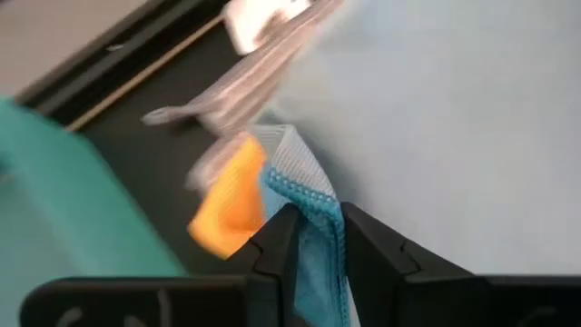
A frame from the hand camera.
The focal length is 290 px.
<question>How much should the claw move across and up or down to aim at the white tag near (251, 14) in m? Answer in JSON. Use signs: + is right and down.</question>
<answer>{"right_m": -0.04, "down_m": -0.08}</answer>
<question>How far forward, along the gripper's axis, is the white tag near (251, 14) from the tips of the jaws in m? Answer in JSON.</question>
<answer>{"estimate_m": 0.11}</answer>
